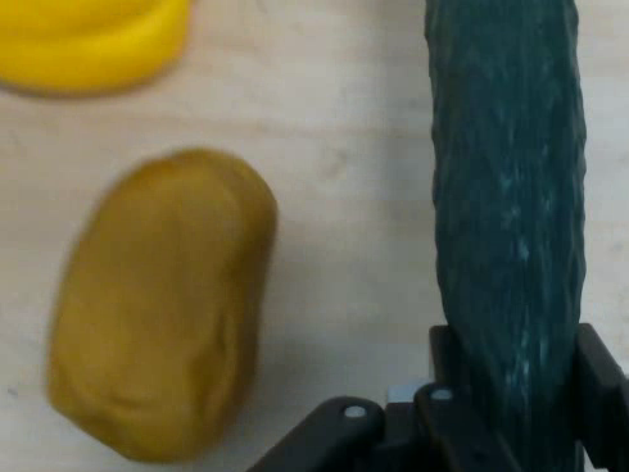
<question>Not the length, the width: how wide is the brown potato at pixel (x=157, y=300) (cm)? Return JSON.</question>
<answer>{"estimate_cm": 5.7}</answer>
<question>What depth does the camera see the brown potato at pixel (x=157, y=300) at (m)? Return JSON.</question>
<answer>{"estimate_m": 0.218}</answer>
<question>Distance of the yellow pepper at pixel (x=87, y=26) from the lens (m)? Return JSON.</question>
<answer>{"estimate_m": 0.236}</answer>
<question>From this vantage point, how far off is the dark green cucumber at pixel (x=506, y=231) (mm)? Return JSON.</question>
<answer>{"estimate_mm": 172}</answer>
